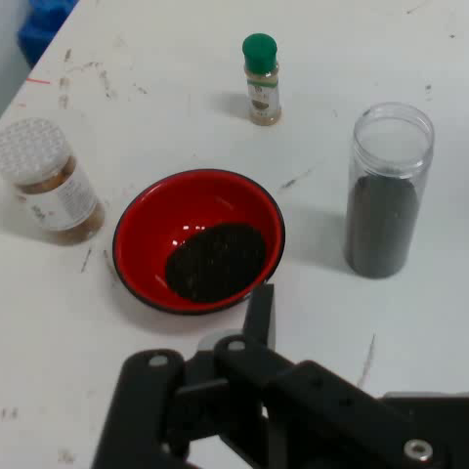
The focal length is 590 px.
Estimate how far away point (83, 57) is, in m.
0.756
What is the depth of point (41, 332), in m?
0.554
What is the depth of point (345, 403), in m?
0.108
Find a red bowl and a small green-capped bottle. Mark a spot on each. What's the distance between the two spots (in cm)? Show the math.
Red bowl: at (198, 238), depth ≈ 59.4 cm
Small green-capped bottle: at (262, 80), depth ≈ 63.3 cm
Difference in the image plane ≈ 18.0 cm
Depth difference = 63.3 - 59.4 = 3.9 cm
Distance = sqrt(difference in the image plane^2 + depth difference^2) = sqrt(18.0^2 + 3.9^2) = 18.4 cm
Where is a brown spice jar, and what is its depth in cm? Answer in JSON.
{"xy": [50, 187], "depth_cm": 53.0}
